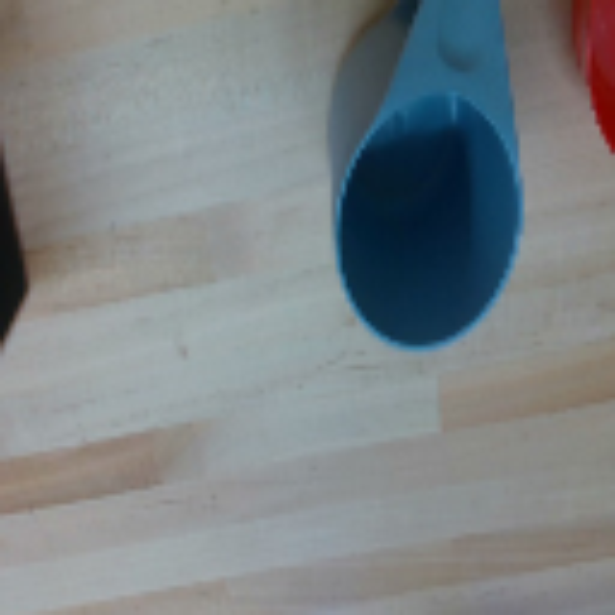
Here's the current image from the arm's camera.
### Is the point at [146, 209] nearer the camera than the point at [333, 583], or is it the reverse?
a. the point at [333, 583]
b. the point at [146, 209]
b

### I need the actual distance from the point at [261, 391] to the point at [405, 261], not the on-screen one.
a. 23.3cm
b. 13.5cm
b

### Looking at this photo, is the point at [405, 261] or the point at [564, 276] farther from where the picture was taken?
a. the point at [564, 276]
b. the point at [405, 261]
a

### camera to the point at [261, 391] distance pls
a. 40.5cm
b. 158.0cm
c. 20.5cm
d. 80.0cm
a

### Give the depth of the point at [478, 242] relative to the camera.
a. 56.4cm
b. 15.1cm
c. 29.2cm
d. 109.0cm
c

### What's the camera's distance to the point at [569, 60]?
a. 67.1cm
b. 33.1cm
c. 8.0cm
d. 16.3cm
b

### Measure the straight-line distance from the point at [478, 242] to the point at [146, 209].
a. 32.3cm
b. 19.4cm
b

